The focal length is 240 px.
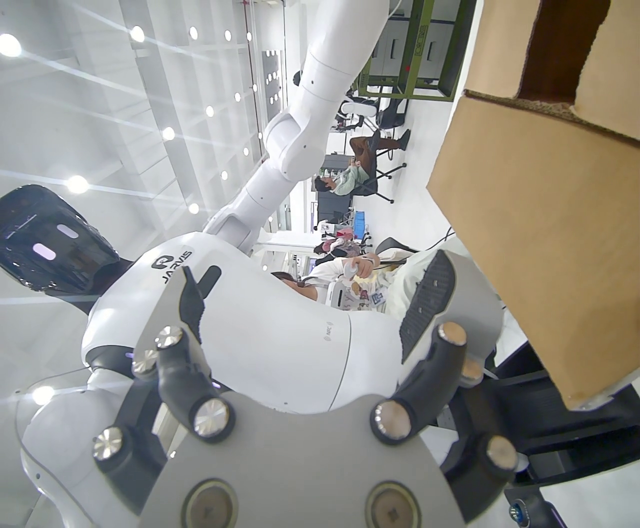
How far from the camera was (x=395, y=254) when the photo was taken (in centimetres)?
129.2

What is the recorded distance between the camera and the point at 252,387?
0.374 metres

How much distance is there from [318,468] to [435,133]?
2510 mm

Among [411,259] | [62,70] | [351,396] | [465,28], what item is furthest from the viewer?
[62,70]

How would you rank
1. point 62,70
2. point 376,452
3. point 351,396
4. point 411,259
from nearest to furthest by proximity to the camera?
point 376,452, point 351,396, point 411,259, point 62,70

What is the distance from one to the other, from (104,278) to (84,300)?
2.00 inches

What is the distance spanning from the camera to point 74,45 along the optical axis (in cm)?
271.3

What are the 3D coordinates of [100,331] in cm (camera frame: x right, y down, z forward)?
(-30.5, 11.3, 33.1)

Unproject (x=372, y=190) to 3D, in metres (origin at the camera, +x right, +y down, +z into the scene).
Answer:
(0.861, -0.891, 3.345)

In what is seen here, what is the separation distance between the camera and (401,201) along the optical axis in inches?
115.59

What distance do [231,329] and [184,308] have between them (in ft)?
0.993

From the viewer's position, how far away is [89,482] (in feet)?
0.773

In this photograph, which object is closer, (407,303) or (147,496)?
(147,496)

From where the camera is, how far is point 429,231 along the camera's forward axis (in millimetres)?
2052

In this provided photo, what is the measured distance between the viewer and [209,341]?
35.4 centimetres

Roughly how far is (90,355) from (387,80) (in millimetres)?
2110

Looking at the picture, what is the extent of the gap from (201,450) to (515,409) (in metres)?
0.804

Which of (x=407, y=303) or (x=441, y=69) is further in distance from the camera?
(x=441, y=69)

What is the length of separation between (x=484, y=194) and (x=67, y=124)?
4715 mm

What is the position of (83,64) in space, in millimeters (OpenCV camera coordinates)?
(-3103, -2593, 2909)

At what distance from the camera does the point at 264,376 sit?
1.231 ft

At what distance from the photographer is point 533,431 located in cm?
50.1

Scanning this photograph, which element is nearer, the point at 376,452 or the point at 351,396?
the point at 376,452
